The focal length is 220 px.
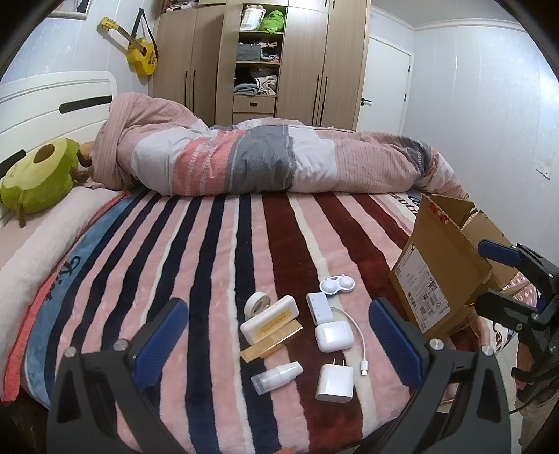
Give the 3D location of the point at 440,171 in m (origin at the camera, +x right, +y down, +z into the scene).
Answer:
(0.697, -0.284, 0.699)

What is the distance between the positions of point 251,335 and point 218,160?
46.6 cm

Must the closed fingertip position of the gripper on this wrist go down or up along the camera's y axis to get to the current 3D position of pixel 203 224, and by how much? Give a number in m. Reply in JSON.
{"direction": "up", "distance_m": 0.064}

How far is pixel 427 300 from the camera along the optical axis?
25.2 centimetres

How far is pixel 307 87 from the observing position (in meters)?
1.698

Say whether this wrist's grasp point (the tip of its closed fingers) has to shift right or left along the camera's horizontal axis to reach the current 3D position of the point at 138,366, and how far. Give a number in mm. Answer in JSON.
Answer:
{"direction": "left", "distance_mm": 53}

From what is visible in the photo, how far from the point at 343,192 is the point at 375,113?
252.1 centimetres

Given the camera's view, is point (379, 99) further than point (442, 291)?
Yes

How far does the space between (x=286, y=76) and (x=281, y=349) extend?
2.156 metres

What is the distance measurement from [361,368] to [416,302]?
0.450 ft

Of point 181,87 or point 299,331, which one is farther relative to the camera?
point 181,87

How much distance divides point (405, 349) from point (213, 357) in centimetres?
23.9

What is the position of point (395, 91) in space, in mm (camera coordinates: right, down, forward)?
(1626, -2027, 2141)

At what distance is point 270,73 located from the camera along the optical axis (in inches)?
66.42

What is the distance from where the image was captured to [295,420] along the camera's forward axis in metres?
0.181

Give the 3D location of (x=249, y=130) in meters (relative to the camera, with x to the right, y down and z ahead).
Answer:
(-0.135, -0.493, 0.899)

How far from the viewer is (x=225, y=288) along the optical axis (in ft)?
1.078

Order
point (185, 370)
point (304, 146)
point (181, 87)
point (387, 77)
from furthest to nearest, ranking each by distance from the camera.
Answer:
1. point (387, 77)
2. point (181, 87)
3. point (304, 146)
4. point (185, 370)

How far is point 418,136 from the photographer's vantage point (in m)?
2.163

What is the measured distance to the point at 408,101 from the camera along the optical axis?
86.10 inches

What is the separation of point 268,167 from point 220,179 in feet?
0.444

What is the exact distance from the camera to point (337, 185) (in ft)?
2.096

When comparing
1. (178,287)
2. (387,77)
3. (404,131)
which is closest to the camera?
(178,287)

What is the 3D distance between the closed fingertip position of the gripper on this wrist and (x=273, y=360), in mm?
167

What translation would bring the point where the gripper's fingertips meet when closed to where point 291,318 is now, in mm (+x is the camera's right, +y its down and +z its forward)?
(18, 80, 156)

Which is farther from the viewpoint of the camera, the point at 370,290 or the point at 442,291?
the point at 370,290

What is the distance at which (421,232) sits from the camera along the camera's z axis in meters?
0.265
